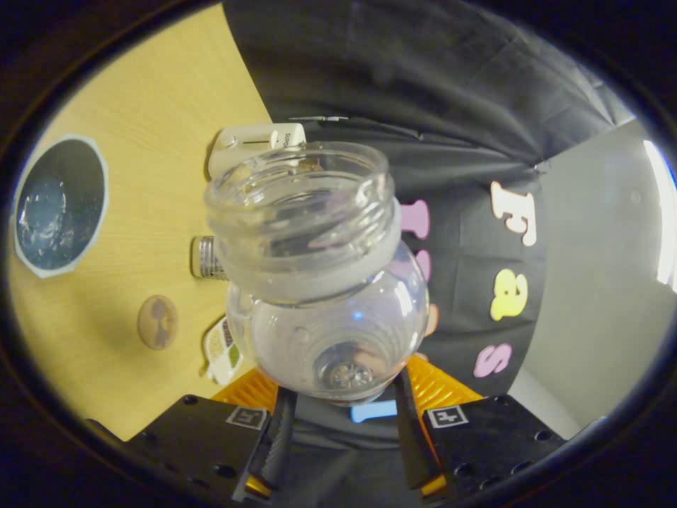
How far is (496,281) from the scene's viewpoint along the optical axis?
0.873 meters

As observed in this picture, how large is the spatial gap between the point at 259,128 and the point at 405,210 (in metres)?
0.669

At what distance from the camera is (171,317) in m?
0.268

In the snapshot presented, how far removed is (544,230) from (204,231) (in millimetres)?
1584

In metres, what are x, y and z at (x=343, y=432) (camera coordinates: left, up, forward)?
(-0.007, -0.865, 0.694)

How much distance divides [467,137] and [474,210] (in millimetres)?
460

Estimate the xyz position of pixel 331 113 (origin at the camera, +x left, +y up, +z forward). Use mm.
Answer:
(39, 693, 827)

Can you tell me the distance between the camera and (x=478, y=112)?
0.691m

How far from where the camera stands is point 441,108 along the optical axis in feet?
2.383

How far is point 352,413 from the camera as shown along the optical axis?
2.363 ft

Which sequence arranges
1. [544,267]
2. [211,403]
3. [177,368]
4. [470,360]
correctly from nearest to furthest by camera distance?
[211,403]
[177,368]
[470,360]
[544,267]

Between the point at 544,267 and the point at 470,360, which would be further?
the point at 544,267

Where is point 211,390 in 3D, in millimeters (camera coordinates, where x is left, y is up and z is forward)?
(248, -291, 315)

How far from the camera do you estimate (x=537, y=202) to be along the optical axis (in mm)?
996

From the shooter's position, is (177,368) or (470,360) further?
(470,360)

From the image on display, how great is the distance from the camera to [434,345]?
2.627 ft

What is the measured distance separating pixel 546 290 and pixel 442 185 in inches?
36.95

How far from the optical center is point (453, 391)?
0.079 metres

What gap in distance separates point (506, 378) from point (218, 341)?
4.367 feet

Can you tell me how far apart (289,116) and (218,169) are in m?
0.712

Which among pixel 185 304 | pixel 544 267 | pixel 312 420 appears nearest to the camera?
pixel 185 304

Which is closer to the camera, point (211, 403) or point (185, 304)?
point (211, 403)

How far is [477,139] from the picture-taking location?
901 millimetres
